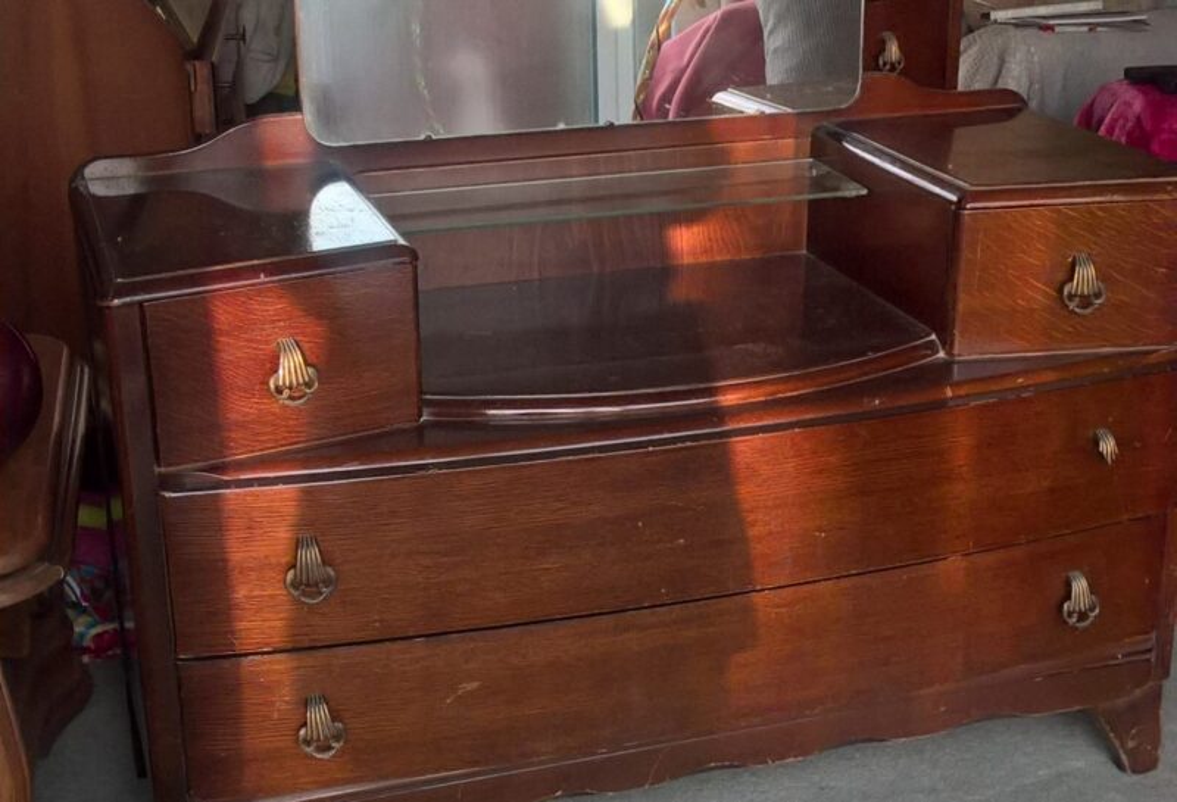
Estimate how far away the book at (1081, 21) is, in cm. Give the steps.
Edges: (995, 23), (1150, 23)
True size ≈ 32.6 cm
Size in the image = 1150 − 995 = 155 px
Focal length ≈ 1520 px
Depth = focal length × true size ÷ size in the image = 1520 × 32.6 ÷ 155 = 319.7 cm
